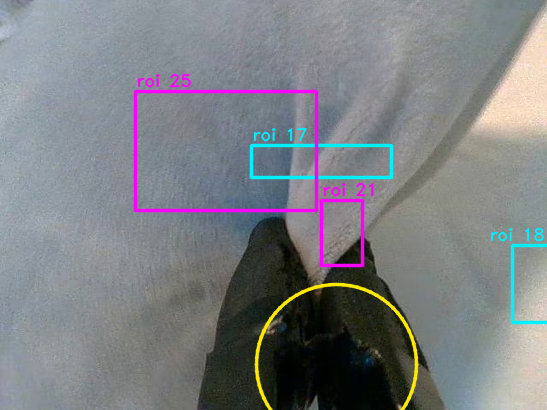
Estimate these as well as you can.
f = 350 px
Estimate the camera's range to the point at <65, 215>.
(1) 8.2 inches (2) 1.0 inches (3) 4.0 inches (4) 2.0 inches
(3) 4.0 inches
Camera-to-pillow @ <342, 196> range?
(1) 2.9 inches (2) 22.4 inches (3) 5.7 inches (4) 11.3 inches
(1) 2.9 inches
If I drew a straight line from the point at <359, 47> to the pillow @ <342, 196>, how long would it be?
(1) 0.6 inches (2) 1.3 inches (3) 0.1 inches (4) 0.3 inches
(2) 1.3 inches
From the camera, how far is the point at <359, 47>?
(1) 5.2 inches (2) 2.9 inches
(2) 2.9 inches
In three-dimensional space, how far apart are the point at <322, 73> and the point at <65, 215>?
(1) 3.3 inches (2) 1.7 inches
(1) 3.3 inches
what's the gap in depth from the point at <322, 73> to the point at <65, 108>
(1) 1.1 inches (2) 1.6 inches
(1) 1.1 inches
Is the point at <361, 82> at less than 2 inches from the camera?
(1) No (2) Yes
(1) No
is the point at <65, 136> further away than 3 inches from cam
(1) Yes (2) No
(1) Yes
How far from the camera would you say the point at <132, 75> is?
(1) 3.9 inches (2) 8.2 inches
(1) 3.9 inches
